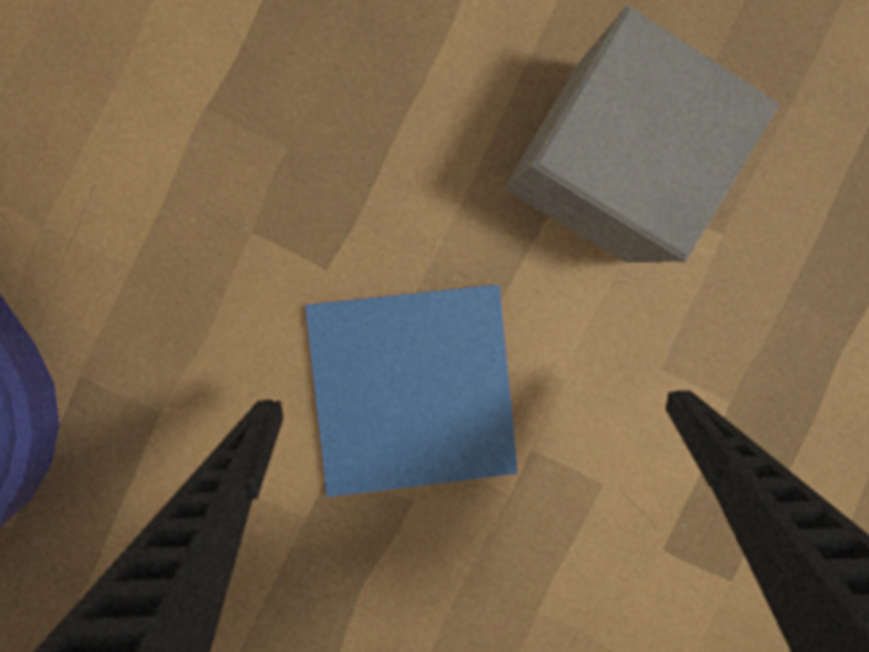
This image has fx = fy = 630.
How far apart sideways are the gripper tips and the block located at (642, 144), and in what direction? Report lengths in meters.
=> Just about 0.039 meters to the right.
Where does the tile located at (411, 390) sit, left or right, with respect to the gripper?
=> Should be left.
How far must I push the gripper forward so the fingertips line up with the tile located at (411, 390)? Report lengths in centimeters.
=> About 3.2 centimeters.
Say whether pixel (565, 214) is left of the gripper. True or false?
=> False
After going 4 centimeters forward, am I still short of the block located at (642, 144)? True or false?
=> False
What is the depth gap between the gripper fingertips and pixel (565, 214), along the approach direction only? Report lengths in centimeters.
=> Close to 4.3 centimeters.
